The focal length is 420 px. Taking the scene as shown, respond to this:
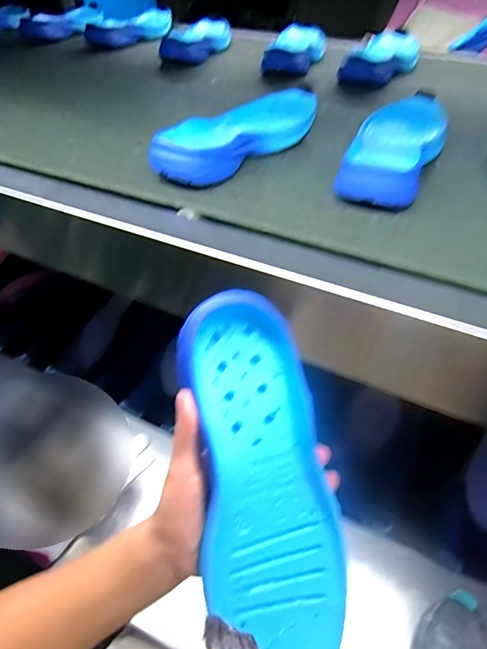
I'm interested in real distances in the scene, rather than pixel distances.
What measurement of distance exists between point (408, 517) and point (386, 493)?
0.04m

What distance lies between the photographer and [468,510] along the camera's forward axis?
2.132ft

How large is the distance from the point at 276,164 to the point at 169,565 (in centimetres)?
42.3

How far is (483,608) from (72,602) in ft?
1.66

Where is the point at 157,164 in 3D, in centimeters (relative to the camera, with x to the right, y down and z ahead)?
(-8.8, -16.4, 43.3)

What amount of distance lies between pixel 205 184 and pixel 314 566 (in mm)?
359

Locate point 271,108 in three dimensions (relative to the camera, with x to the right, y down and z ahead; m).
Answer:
(0.036, -0.282, 0.549)

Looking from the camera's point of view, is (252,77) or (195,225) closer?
(195,225)

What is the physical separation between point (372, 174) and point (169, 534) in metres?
0.37

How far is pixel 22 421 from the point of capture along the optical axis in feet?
1.57

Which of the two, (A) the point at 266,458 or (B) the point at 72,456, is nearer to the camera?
(A) the point at 266,458

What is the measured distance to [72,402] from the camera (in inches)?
20.62

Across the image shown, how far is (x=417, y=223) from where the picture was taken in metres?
0.40

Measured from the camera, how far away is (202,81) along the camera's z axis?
72.3cm

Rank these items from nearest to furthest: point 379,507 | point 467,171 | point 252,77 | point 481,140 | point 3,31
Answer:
point 467,171
point 481,140
point 379,507
point 252,77
point 3,31

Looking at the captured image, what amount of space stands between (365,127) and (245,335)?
1.159 feet

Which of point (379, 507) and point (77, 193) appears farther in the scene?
point (379, 507)

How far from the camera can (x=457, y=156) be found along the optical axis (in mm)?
496

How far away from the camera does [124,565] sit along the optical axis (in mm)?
280

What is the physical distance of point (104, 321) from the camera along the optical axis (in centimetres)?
87.4

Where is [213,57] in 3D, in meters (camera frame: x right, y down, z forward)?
(-0.056, -0.507, 0.800)

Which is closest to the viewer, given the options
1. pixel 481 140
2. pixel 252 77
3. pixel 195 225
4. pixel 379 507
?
pixel 195 225

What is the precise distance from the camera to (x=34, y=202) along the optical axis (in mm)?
435
